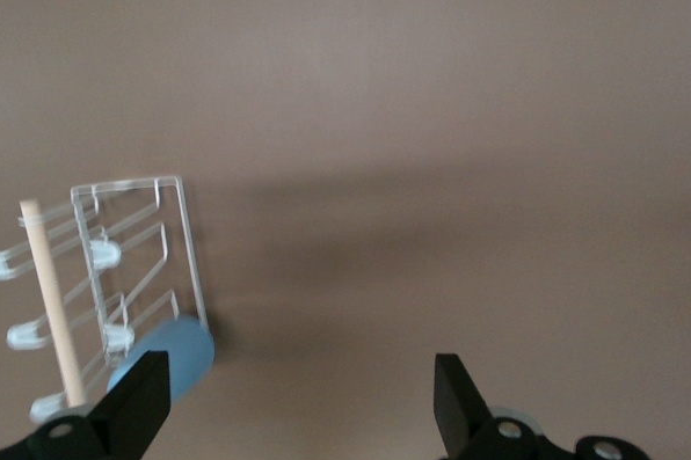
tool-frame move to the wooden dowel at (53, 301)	Left by 22.7 cm, down by 5.1 cm, forward by 21.1 cm
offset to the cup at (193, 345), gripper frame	Left by 14.7 cm, down by 14.1 cm, forward by 32.6 cm
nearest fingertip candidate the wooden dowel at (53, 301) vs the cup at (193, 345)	The wooden dowel
